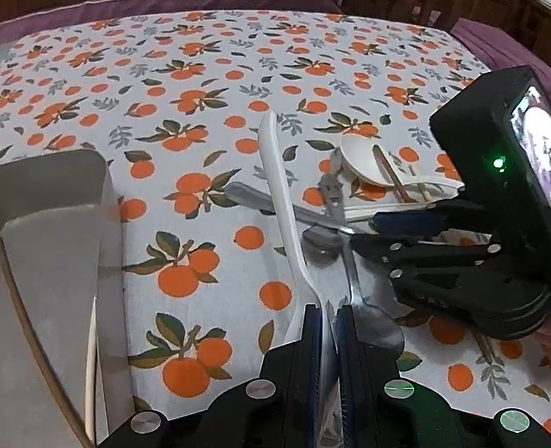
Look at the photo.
[request] Is the grey tray at pixel (113, 249) further away from the camera than the surface at (62, 0)? Write 1 for yes and 0 for no.
[reply] 0
[request] depth from camera for the brown chopstick at pixel (28, 333)
(Unit: cm) Digits only.
[reply] 19.6
[request] What's the distance from my viewpoint to the surface at (45, 297), in cm? Digits only.
[reply] 21.3
[request] Would you say the surface at (530, 83) sits under 20 cm away from the camera? Write 1 for yes and 0 for no.
[reply] 1
[request] Which is the far one, the surface at (84, 29) or the surface at (408, 19)?
[reply] surface at (408, 19)
[request] Work out how far the surface at (148, 392) is from the camera's viewpoint. (Unit: cm) Digits only.
[reply] 18.8
